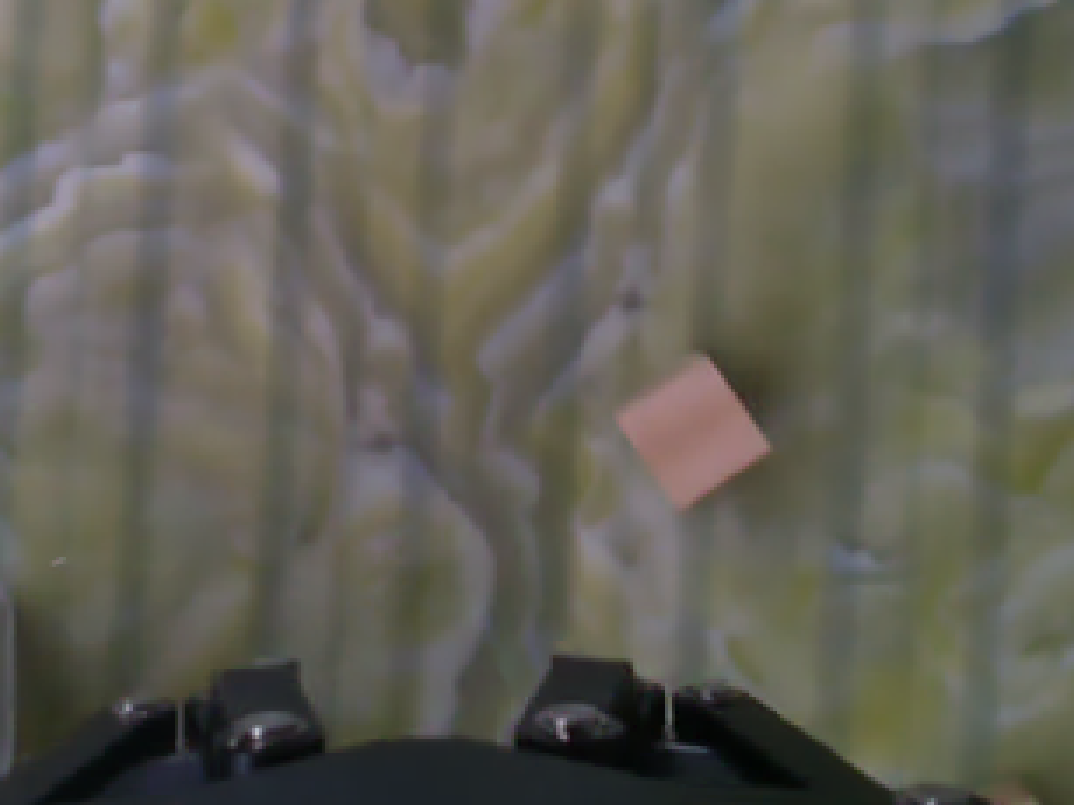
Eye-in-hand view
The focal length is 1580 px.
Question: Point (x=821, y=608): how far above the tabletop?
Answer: about 0.000 metres

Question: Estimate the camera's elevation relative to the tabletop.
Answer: about 0.444 metres

